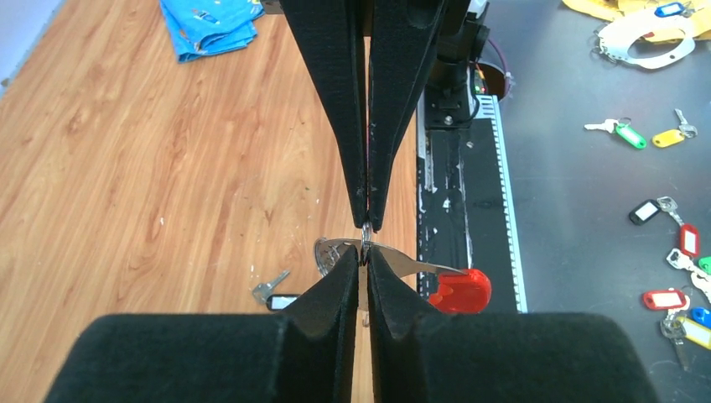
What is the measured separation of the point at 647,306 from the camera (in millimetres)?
430

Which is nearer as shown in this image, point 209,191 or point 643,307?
point 643,307

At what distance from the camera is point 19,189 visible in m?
0.530

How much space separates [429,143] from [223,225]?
0.321 m

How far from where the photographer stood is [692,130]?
54.5 cm

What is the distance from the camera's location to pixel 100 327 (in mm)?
33

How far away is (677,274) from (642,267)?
0.131 ft

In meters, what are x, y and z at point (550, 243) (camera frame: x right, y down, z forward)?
(0.247, 0.050, 0.471)

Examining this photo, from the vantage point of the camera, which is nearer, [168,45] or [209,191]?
[209,191]

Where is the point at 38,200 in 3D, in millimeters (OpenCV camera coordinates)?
(-471, -7, 520)

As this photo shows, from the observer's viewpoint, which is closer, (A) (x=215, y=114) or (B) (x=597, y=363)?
(B) (x=597, y=363)

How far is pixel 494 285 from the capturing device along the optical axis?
0.448 metres

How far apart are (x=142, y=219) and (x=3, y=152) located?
0.278m

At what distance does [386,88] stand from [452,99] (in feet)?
1.677

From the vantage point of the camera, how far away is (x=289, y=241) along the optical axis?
1.586 ft

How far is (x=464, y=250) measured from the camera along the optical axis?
470 mm

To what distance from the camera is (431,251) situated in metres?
0.472
